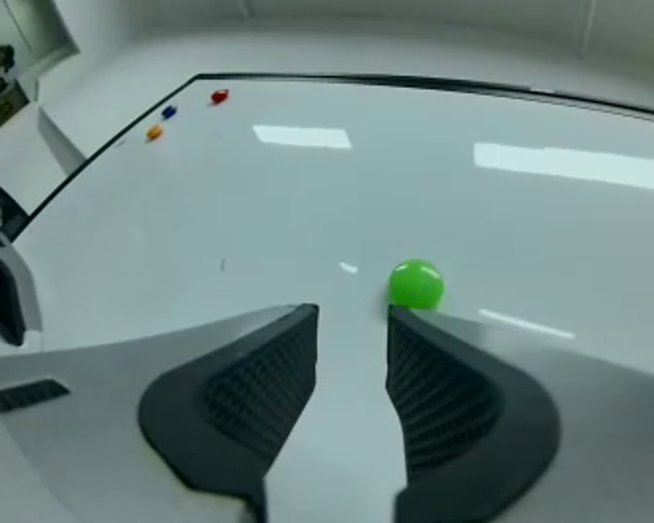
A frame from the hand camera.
What's the spatial distance between the spot at pixel x=512, y=34 and the spot at pixel x=452, y=265? Report lengths in mm. Roughly is fine. Leave out the unit. -> 1626
I want to know how far the spot at pixel x=238, y=333 is from the camera. Report lengths in mm. Roughly is fine. Leave out the unit. -> 87
Is it the spot at pixel x=452, y=265 or the spot at pixel x=444, y=158 that's closer to the camera? -> spot at pixel x=452, y=265
Which sits closer to the camera, the spot at pixel x=201, y=191 or the spot at pixel x=312, y=247, in this frame? -> spot at pixel x=312, y=247
